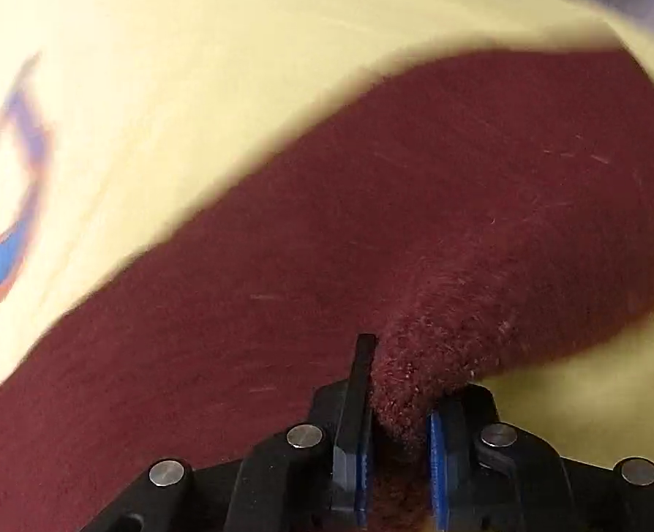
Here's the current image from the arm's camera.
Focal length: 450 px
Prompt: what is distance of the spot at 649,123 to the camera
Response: 12.8 cm

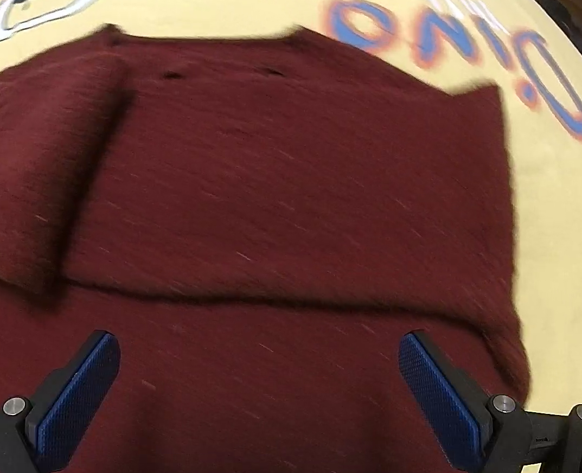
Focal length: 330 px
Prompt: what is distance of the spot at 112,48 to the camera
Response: 22.1 cm

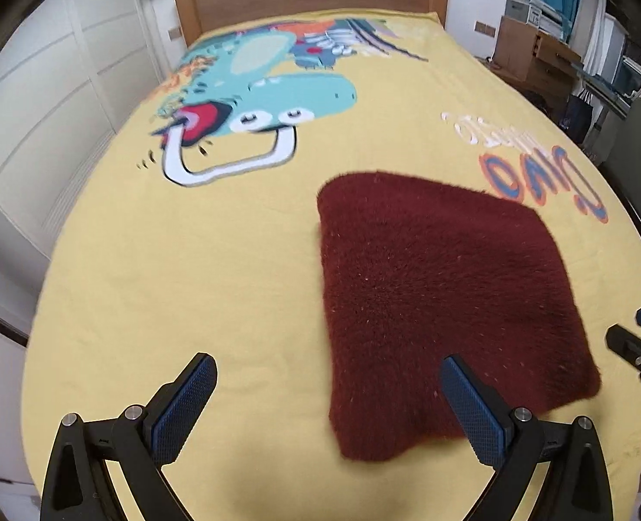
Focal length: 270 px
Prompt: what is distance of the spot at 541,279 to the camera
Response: 16.7 cm

